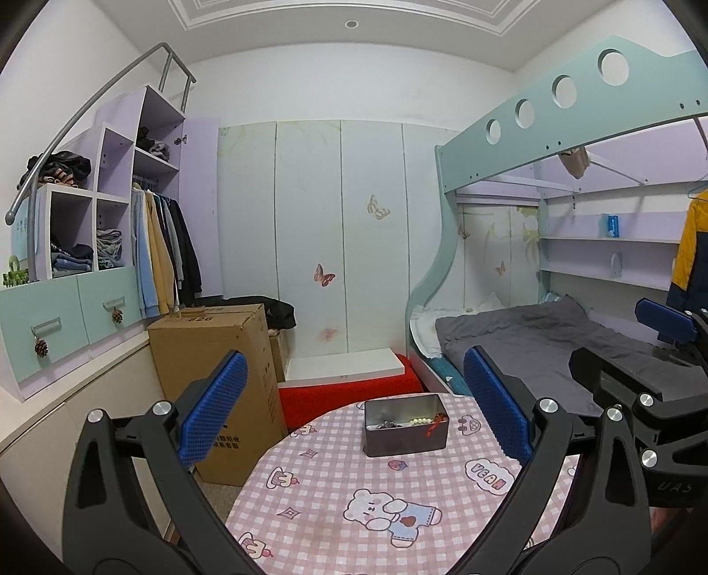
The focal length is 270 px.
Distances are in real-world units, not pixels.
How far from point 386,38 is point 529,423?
2228 millimetres

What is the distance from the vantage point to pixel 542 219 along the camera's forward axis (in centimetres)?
171.2

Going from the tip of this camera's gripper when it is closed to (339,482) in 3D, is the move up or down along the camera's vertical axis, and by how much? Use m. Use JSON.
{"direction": "down", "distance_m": 0.292}

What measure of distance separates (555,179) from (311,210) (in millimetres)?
1747

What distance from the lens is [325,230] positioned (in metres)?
1.56

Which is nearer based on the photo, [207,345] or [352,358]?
[207,345]

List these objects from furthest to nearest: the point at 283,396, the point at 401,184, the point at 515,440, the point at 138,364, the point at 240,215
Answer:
the point at 401,184 > the point at 240,215 > the point at 283,396 > the point at 138,364 > the point at 515,440

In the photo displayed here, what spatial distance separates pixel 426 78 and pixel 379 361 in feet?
6.33

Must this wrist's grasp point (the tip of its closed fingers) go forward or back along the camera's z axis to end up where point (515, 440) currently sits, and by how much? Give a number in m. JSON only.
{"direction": "back", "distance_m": 0.070}

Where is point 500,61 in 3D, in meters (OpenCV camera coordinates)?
(1.201, -1.755, 1.517)

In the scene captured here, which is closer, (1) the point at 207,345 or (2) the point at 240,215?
(1) the point at 207,345

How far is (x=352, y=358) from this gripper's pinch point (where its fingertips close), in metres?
1.50

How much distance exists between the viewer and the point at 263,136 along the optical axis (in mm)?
1448

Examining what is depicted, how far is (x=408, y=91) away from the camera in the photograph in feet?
5.09

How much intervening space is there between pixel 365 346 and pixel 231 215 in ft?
3.72

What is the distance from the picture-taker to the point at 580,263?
1.37m

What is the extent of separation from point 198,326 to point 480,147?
1.41 meters

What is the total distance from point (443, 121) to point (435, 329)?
4.508 ft

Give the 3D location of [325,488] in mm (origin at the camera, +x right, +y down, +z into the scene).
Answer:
(-46, 330, 318)

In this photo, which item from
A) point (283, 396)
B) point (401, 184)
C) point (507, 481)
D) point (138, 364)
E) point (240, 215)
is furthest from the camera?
point (401, 184)

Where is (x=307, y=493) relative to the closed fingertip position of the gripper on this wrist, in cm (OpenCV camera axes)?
(-7.3, 29.8, 17.6)

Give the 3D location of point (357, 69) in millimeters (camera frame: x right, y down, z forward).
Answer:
(14, -1382, 1493)

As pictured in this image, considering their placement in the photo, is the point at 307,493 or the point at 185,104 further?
the point at 185,104

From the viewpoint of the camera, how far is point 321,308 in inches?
62.92

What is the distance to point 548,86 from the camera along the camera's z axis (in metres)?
0.59

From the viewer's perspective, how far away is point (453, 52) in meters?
1.53

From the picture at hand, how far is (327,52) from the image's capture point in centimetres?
144.9
